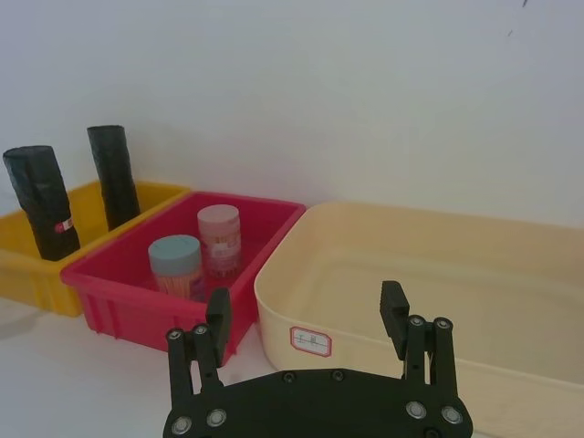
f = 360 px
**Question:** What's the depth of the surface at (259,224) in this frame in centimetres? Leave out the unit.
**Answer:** 49.7

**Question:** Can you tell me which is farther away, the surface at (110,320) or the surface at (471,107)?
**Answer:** surface at (471,107)

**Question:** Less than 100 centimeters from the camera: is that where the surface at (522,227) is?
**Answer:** Yes

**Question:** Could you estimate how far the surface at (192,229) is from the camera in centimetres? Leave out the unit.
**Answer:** 50.6

